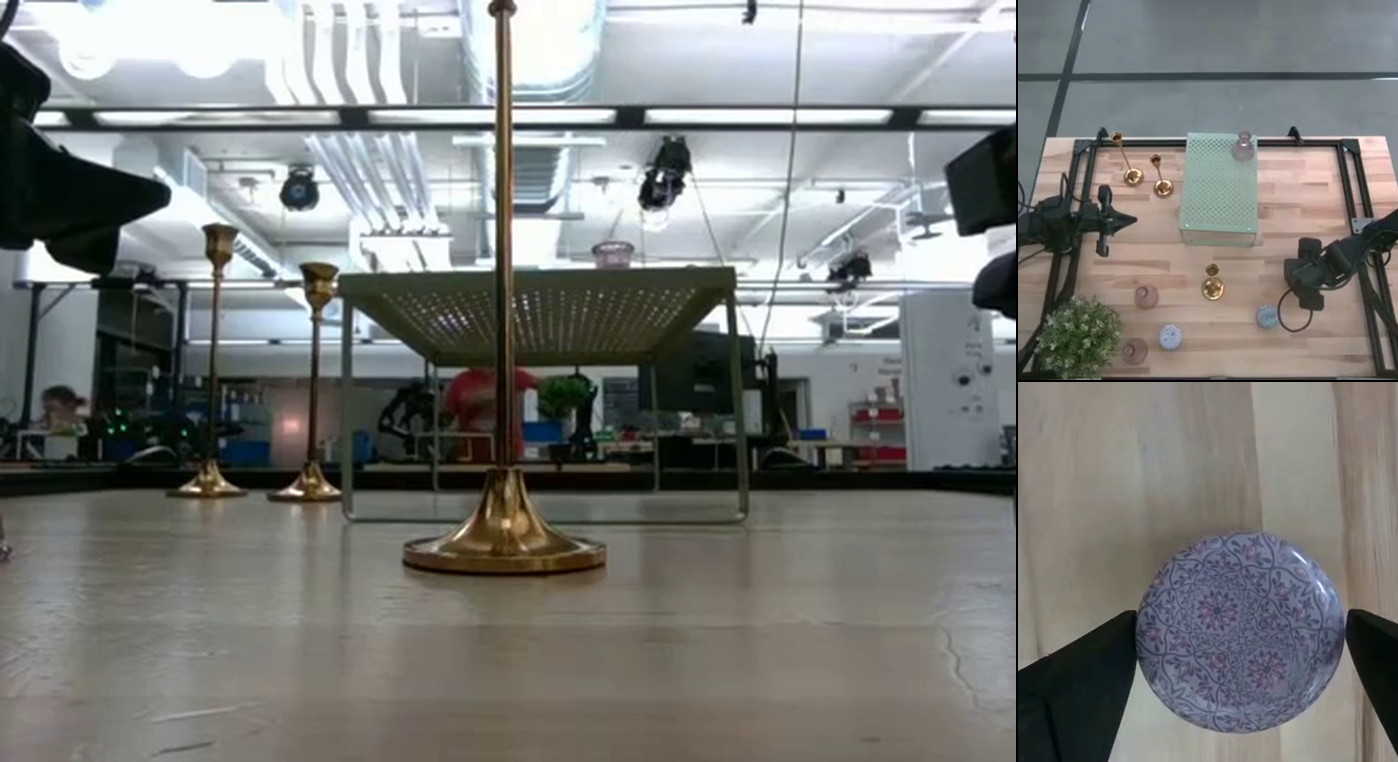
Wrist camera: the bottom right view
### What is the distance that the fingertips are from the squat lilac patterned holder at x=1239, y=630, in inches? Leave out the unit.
0.5

